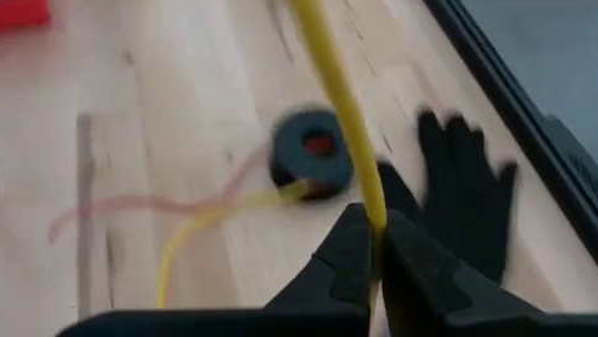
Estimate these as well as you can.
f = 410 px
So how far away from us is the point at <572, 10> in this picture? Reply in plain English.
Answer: I'd say 188.5 cm.
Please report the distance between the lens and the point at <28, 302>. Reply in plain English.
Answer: 24.7 cm, roughly.
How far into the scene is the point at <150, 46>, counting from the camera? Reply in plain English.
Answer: Estimated at 36.4 cm.
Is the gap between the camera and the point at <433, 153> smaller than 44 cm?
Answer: yes
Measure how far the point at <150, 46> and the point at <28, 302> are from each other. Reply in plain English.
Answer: 21.8 cm or so.
